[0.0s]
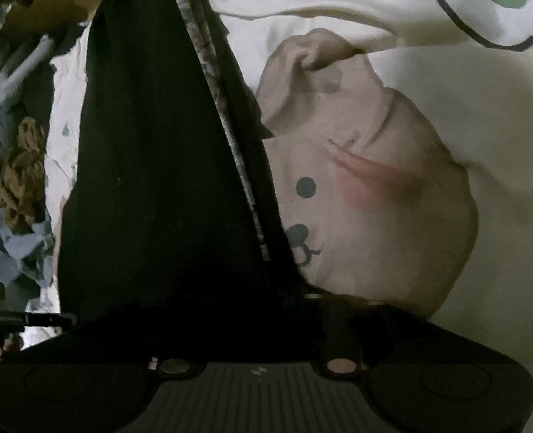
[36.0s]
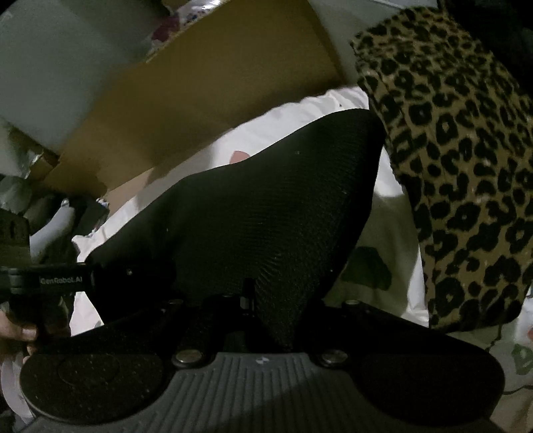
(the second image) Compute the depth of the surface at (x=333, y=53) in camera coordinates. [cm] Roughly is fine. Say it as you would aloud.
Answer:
Twenty-nine centimetres
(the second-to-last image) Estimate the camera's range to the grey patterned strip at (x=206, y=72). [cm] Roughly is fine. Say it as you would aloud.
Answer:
Sixteen centimetres
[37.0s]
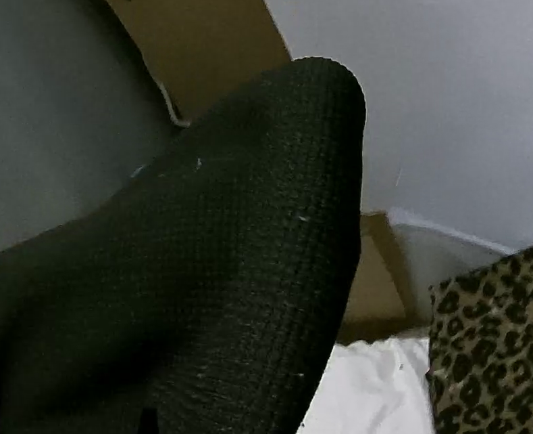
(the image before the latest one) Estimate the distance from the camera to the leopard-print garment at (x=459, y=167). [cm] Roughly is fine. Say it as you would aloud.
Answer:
Fifteen centimetres
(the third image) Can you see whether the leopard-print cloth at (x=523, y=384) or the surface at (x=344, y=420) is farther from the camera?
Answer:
The surface at (x=344, y=420)
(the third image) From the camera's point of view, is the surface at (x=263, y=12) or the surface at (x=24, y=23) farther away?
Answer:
The surface at (x=263, y=12)
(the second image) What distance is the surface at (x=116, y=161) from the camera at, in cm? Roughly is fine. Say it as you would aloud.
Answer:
Fifty-one centimetres
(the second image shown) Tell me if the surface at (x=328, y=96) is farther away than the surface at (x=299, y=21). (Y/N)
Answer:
Y
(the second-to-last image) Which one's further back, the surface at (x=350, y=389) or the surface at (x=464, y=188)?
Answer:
The surface at (x=464, y=188)
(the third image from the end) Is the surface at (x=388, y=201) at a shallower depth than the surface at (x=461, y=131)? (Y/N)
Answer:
N
